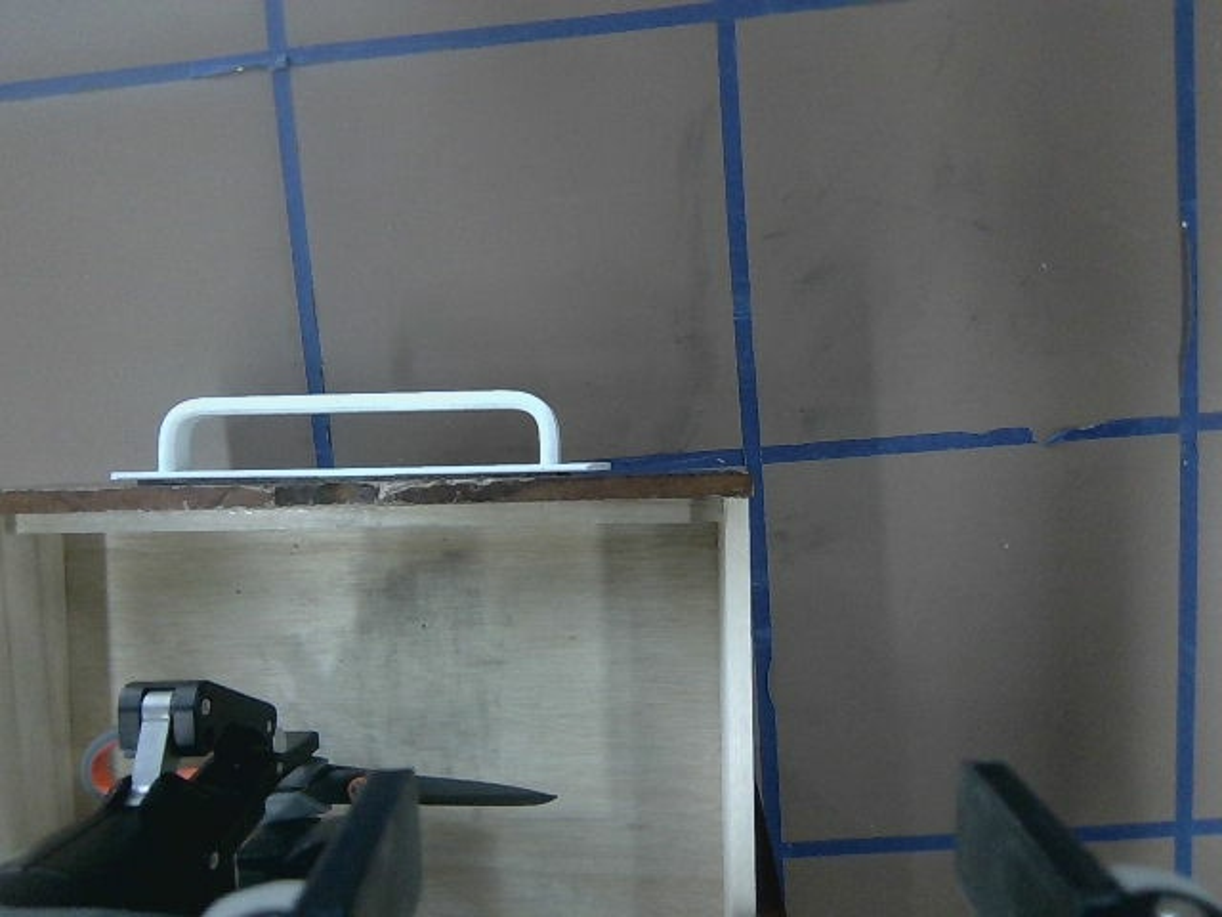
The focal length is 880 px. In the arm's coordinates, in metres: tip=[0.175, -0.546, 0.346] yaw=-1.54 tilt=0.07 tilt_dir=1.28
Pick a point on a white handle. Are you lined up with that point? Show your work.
White handle: pixel (184, 415)
Spot straight below the gripper: (677, 550)
Gap right in the picture ≈ -0.204 m
Gap up in the picture ≈ 0.065 m
Picture right, in the arm's axes = (cos(yaw), sin(yaw)) = (cos(-1.54), sin(-1.54)) = (0.031, -1.000)
Picture up, in the arm's axes = (-sin(yaw), cos(yaw)) = (1.000, 0.031)
Move = gap right * picture right + gap up * picture up = -0.204 * (0.031, -1.000) + 0.065 * (1.000, 0.031) = (0.059, 0.206) m
Target = tip + move = (0.175, -0.546) + (0.059, 0.206) = (0.234, -0.340) m
Distance to move = sqrt(0.059^2 + 0.206^2) = 0.214 m
Lined up (within 0.02 m)? 0.214 >= 0.02, so no
